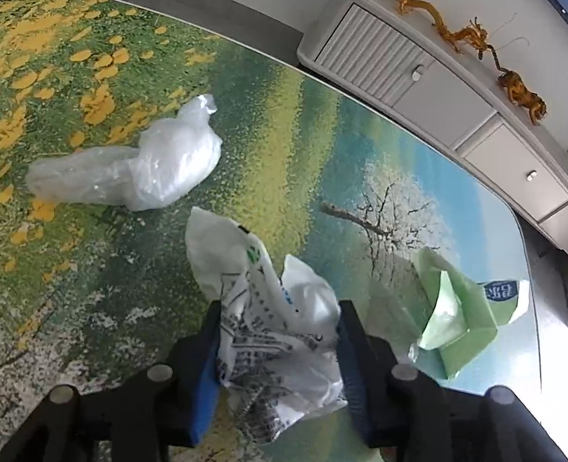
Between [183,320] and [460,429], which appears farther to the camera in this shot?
[183,320]

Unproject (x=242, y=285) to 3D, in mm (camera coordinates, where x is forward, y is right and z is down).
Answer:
(111, -14, 18)

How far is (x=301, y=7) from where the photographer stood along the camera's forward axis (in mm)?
1023

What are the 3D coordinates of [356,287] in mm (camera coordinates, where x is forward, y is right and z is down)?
(181, 40, 31)

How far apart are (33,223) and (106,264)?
4.2cm

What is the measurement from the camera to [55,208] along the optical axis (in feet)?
0.426

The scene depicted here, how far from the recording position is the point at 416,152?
0.905 ft

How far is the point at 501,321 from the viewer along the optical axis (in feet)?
0.583

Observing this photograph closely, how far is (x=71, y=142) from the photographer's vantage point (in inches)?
5.79

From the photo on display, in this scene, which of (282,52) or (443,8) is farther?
(282,52)

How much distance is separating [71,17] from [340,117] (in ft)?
0.775

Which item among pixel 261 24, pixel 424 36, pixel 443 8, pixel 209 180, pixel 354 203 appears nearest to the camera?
pixel 209 180

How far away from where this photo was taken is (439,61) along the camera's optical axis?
81.8 centimetres

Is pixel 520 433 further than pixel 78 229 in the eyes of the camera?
No

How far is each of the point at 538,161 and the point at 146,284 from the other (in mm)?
1348

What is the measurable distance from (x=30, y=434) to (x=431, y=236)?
0.820 ft

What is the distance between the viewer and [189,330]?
0.440 feet

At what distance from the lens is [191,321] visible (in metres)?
0.136

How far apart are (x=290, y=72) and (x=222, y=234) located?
19.0 centimetres

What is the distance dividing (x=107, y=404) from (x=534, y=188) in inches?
58.16

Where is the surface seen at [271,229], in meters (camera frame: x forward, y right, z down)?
(0.176, -0.006, -0.001)

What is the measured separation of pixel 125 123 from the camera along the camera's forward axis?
167 mm

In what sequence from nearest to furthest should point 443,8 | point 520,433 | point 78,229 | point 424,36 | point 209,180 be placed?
point 520,433 → point 78,229 → point 209,180 → point 424,36 → point 443,8
